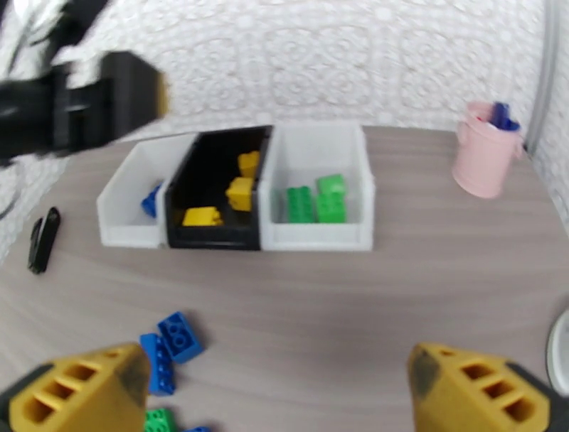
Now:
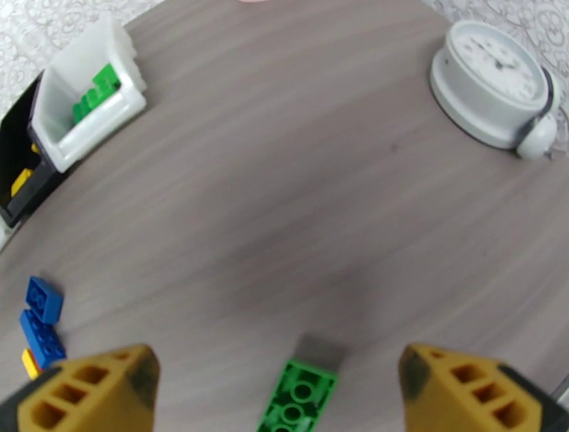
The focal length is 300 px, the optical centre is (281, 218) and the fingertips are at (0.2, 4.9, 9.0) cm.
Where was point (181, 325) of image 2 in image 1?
out of view
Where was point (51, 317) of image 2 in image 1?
[182, 359]
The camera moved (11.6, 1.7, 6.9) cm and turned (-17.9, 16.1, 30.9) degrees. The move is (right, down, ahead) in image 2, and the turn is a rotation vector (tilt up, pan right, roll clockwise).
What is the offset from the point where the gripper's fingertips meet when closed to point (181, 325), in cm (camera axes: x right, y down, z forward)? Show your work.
In image 1: out of view, so can't triangulate
Depth: about 19.3 cm
Right of the camera: about -7.2 cm
Down from the camera: about 7.7 cm
From the fingertips = (right, down, depth) - fingertips = (-7.2, 7.7, 19.3) - (0.2, 4.9, 9.0) = (-7.4, 2.8, 10.3) cm
Is that point where the fingertips would close? no
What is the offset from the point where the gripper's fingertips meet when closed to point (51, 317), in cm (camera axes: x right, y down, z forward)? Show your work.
In image 1: (182, 359)
Lens distortion: too large to triangulate
Depth: about 20.5 cm
Right of the camera: about -22.4 cm
Down from the camera: about 9.7 cm
From the fingertips = (right, down, depth) - fingertips = (-22.4, 9.7, 20.5) - (0.2, 4.9, 9.0) = (-22.6, 4.8, 11.5) cm
Is that point where the fingertips would close? no
